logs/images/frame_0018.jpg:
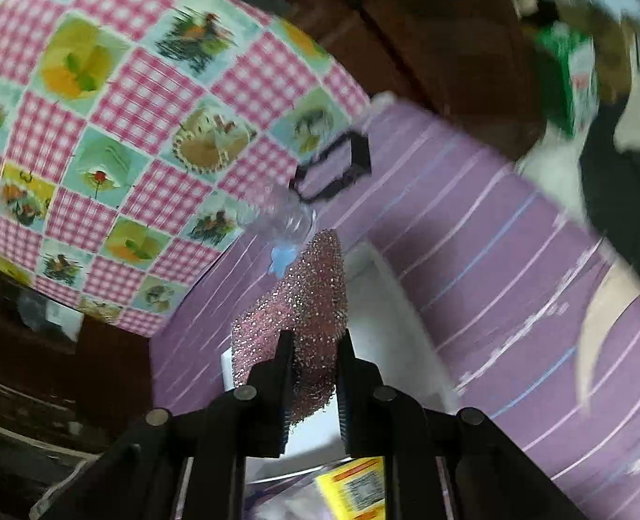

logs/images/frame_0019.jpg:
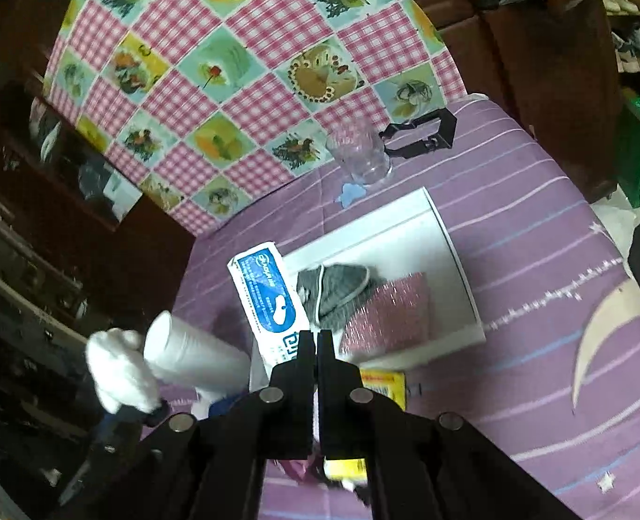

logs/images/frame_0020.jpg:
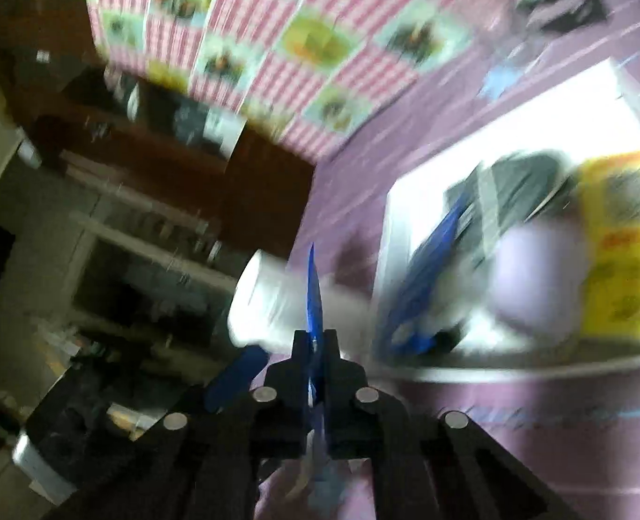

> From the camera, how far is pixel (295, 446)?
66 mm
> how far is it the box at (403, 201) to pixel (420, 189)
24 mm
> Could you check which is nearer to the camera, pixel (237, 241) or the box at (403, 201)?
The box at (403, 201)
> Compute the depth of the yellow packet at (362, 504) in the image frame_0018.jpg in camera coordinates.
175 mm
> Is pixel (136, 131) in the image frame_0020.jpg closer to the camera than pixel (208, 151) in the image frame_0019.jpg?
No
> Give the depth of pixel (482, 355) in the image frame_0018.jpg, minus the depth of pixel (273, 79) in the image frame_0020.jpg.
-258 mm
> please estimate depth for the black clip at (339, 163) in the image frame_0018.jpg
432 mm
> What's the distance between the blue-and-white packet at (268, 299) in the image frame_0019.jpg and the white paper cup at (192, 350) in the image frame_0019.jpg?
257 mm
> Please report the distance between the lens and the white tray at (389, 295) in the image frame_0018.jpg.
302 mm
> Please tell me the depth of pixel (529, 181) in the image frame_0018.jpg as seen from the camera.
234 mm
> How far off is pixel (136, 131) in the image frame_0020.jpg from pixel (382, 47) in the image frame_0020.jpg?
819 mm
